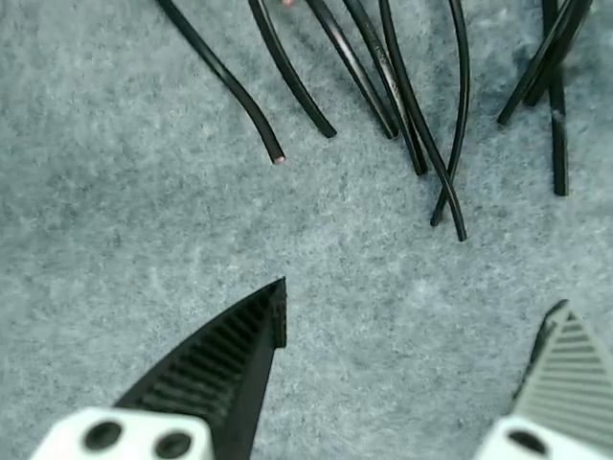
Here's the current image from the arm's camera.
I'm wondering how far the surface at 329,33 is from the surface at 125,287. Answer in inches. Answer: Roughly 5.9in
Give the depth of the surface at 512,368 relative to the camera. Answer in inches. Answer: Roughly 8.1in
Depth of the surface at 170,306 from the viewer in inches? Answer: Roughly 8.3in
